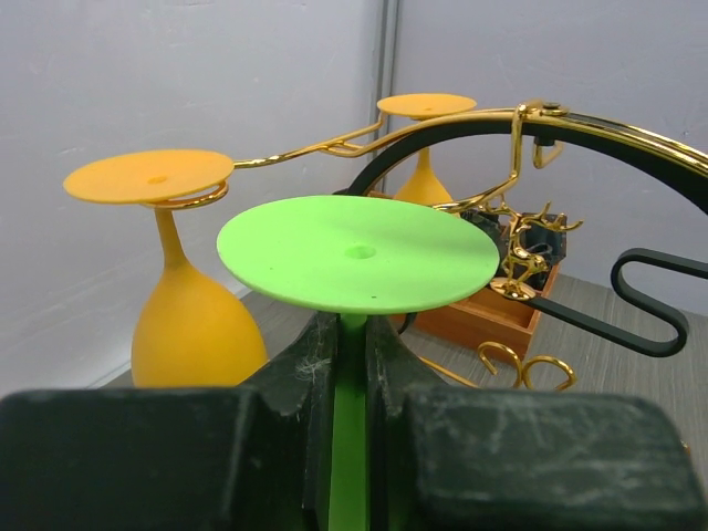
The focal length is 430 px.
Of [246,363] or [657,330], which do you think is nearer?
[246,363]

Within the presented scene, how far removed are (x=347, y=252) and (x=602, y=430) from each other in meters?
0.085

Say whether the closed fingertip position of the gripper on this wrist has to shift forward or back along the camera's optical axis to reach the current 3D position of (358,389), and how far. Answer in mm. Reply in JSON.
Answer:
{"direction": "back", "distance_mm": 33}

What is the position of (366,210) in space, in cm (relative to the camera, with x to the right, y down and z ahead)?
(0.4, -1.8, 13.8)

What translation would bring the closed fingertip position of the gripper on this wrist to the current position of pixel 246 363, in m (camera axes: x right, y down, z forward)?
(-0.060, 0.038, 0.099)

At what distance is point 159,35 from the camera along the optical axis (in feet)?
1.292

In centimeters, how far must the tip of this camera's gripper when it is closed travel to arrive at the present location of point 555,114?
12.1

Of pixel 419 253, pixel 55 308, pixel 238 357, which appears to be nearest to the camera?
pixel 419 253

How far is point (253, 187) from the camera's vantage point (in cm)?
55.7

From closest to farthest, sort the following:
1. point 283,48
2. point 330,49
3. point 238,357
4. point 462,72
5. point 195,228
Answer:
point 238,357, point 195,228, point 283,48, point 330,49, point 462,72

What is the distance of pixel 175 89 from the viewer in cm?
42.2

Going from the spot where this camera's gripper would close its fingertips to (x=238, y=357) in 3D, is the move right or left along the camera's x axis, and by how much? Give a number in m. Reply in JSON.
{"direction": "left", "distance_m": 0.063}

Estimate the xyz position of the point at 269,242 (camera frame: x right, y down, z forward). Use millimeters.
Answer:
(-22, -6, 115)

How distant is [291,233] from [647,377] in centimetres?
49.2

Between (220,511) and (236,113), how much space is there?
52.1 centimetres

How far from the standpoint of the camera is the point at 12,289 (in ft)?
1.154

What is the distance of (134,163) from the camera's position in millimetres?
221

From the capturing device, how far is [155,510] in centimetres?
2.9

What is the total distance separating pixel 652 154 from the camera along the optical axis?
6.26 inches

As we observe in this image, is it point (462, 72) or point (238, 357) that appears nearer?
point (238, 357)

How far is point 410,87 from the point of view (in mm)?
718

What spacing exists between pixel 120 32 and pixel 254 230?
1.159 feet

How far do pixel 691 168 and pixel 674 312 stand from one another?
6.1 centimetres

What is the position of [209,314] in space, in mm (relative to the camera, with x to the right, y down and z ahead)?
(-78, 26, 233)

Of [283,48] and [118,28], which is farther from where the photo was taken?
[283,48]

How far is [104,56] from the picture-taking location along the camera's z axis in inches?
14.15

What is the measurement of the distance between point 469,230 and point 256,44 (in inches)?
18.12
